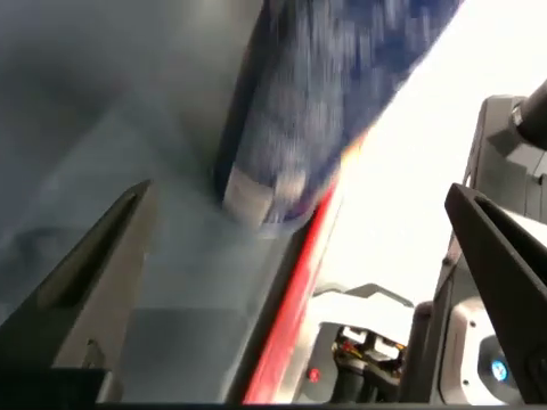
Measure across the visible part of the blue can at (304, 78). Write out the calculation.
Actual span ≈ 5.4 cm
Edges: (250, 40), (369, 124)
Span in pixels = √((369 − 250)² + (124 − 40)²) = 146 px
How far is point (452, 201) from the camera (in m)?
0.124
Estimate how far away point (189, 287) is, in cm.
19.4
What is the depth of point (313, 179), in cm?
17.3
